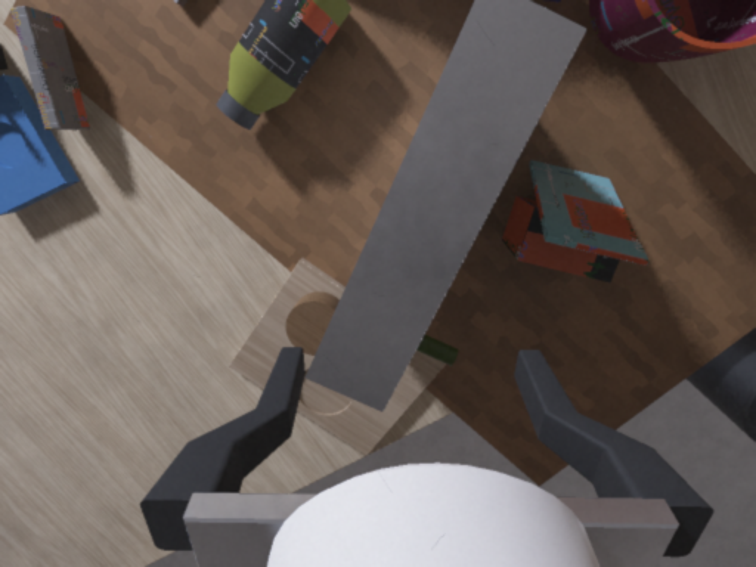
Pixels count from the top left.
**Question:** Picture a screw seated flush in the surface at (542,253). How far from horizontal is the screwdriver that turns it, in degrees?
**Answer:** 90 degrees

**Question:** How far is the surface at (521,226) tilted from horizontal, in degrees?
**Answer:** 89 degrees

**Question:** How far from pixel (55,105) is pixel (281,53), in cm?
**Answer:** 19 centimetres

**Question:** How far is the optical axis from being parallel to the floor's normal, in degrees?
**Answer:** 18 degrees

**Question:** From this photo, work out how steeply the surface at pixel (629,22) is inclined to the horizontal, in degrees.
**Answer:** 88 degrees

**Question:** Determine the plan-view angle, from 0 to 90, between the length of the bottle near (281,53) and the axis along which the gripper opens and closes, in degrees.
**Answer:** 51 degrees

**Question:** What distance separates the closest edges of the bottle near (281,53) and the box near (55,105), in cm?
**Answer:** 13 centimetres

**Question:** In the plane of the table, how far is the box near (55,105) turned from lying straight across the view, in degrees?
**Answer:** 85 degrees

